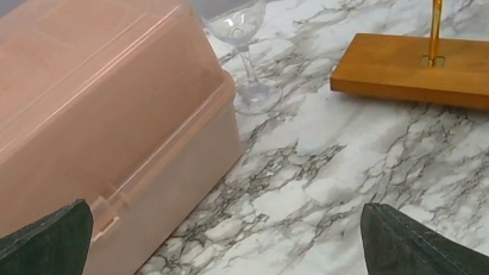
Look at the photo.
Query: What is the forward (approach-axis) distance from the jaw tips to the box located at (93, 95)? A rough figure will do. Tell me briefly.
Result: Around 0.19 meters to go.
Query: The box, left of the hand or right of it? Answer in a sentence.
Result: It's left for the box.
